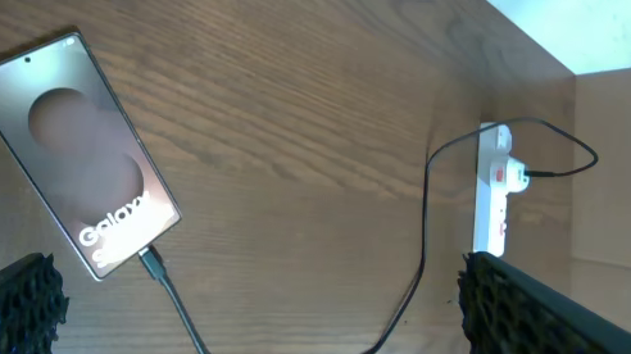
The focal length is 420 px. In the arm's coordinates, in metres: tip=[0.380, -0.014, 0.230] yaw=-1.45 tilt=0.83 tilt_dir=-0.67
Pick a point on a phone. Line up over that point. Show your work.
Phone: pixel (45, 96)
Where the gripper would land: (43, 203)
Error right in the picture ~ -0.003 m
Error up in the picture ~ 0.071 m
Picture right, in the arm's axes = (cos(yaw), sin(yaw)) = (cos(-1.45), sin(-1.45)) = (0.121, -0.993)
Picture up, in the arm's axes = (-sin(yaw), cos(yaw)) = (0.993, 0.121)
Move = error right * picture right + error up * picture up = -0.003 * (0.121, -0.993) + 0.071 * (0.993, 0.121) = (0.070, 0.012) m
New position = tip + move = (0.380, -0.014) + (0.070, 0.012) = (0.450, -0.002) m
Distance to move = sqrt(0.070**2 + 0.012**2) = 0.071 m
Already lined up (within 0.02 m)? 0.071 >= 0.02, so no
